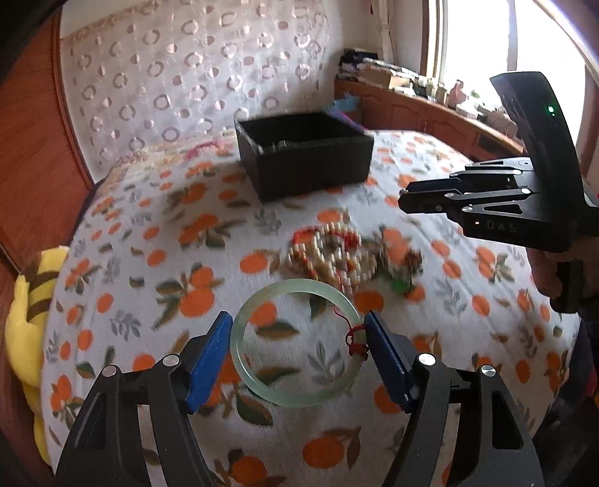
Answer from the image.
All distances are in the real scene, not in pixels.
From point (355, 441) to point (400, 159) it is 344 mm.
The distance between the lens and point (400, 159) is 301 mm.
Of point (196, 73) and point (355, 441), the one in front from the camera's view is point (355, 441).
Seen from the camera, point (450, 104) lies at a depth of 1071 mm.
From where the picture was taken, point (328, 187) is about 237 mm away.
